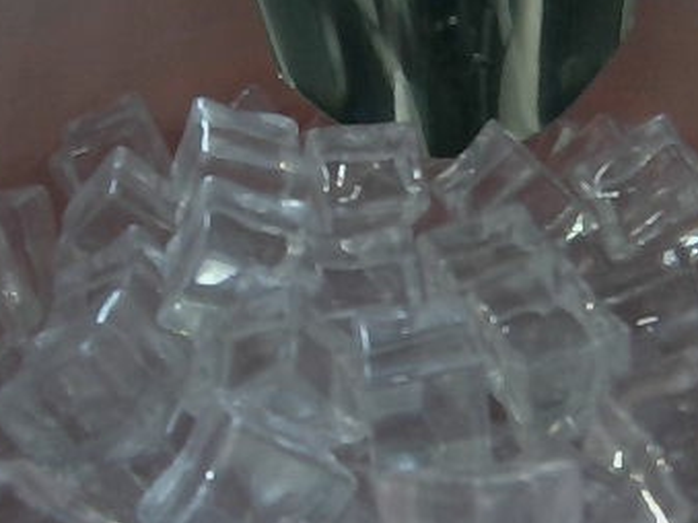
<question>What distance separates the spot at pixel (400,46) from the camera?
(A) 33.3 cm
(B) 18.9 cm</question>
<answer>B</answer>
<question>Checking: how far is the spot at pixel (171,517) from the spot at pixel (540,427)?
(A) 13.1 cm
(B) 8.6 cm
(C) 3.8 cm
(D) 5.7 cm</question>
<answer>D</answer>
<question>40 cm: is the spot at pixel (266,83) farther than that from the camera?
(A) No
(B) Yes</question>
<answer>A</answer>
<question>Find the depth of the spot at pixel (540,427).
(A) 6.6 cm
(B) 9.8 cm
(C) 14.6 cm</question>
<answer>C</answer>
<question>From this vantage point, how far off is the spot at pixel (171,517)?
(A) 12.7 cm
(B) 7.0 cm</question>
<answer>A</answer>
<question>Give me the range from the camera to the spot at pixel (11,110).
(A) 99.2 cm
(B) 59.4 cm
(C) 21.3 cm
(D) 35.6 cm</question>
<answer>C</answer>
